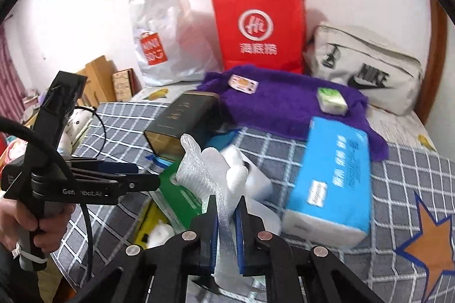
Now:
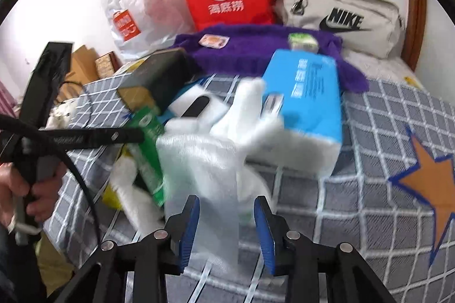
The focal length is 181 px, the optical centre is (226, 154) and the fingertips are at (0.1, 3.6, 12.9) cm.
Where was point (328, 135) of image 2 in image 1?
[358, 226]
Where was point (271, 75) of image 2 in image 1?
[313, 153]
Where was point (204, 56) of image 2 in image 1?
[238, 107]
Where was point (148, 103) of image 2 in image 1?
[175, 147]
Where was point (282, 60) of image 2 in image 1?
[322, 134]
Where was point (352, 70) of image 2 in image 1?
[377, 140]
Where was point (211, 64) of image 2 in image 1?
[244, 116]
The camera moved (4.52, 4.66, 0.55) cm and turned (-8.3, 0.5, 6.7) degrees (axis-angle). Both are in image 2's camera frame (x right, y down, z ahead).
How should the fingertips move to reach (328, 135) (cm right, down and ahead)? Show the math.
In image 1: (358, 226)
Lens distortion: too large to triangulate
Depth ≈ 12.4 cm
Right of the camera ≈ 7.9 cm
Down from the camera ≈ -1.5 cm
From the fingertips = (right, down, depth) - fingertips = (7.9, -1.5, 12.4) - (0.1, 3.6, 12.9) = (7.8, -5.1, -0.5) cm
Would the fingertips close on that exact spot? no
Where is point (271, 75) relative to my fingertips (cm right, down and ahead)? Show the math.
In image 1: (313, 153)
Lens distortion: too large to triangulate
Depth ≈ 18.0 cm
Right of the camera ≈ 4.9 cm
Down from the camera ≈ -8.6 cm
From the fingertips = (right, down, depth) - fingertips = (4.9, -8.6, 18.0) - (0.1, 3.6, 12.9) = (4.8, -12.2, 5.1) cm
Would the fingertips close on that exact spot? no
